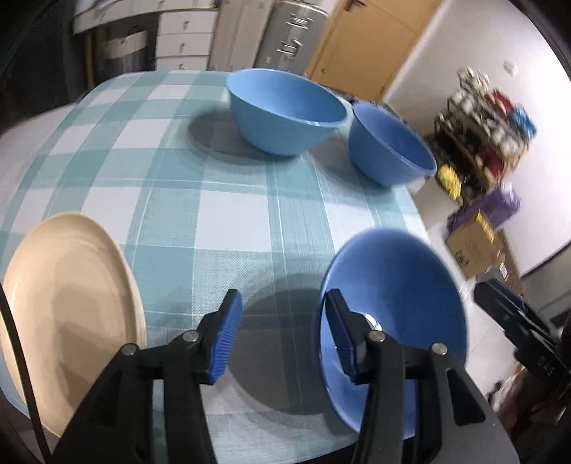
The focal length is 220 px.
Input: How much distance separates the camera from the spot at pixel (440, 269)?
Output: 17.4 centimetres
Input: Depth check: which is nearer the camera, the spot at pixel (118, 231) or the spot at pixel (335, 182)?
Output: the spot at pixel (118, 231)
Input: Does the spot at pixel (164, 299) appear closer to the camera than the spot at pixel (212, 86) in this picture? Yes or no?
Output: yes
Input: Say how far the spot at pixel (212, 86) is from the spot at pixel (335, 182).
Output: 32.8 centimetres
